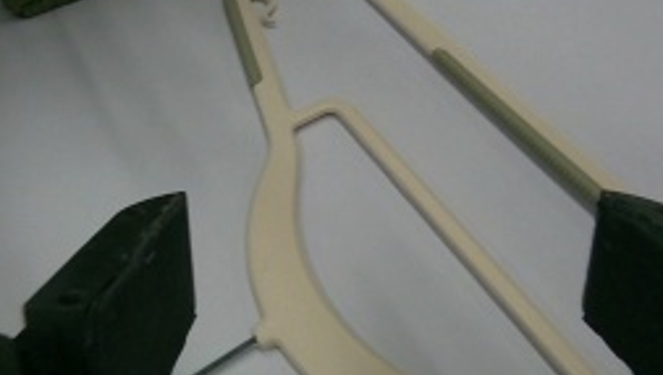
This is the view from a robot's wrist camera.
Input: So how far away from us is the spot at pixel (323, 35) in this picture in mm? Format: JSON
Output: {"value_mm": 261}
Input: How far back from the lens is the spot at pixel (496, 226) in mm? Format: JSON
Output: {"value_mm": 192}
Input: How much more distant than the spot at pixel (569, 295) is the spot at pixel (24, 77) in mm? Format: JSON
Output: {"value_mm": 88}
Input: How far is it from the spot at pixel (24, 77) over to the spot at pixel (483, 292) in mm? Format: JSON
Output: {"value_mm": 222}
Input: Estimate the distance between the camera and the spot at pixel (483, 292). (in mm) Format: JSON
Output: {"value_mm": 178}
